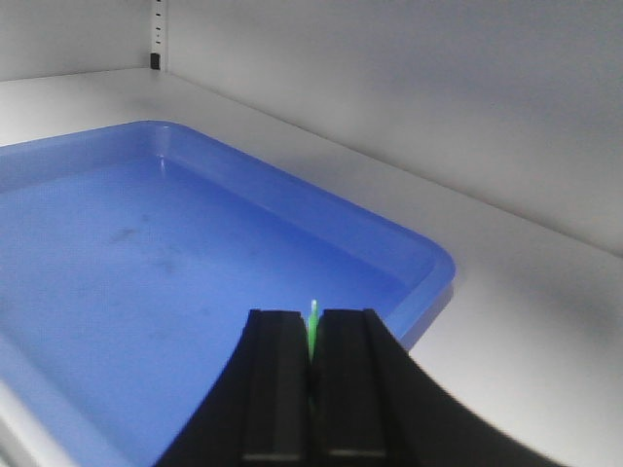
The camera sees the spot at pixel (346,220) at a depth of 37.7 cm.
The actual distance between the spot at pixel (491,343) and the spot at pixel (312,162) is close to 28.4 cm.
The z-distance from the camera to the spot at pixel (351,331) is 11.2 cm.
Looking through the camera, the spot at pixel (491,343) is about 31.0 cm away.
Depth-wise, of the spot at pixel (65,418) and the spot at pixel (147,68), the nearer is the spot at pixel (65,418).
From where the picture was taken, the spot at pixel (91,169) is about 42.0 cm away.
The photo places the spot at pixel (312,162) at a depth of 53.1 cm.
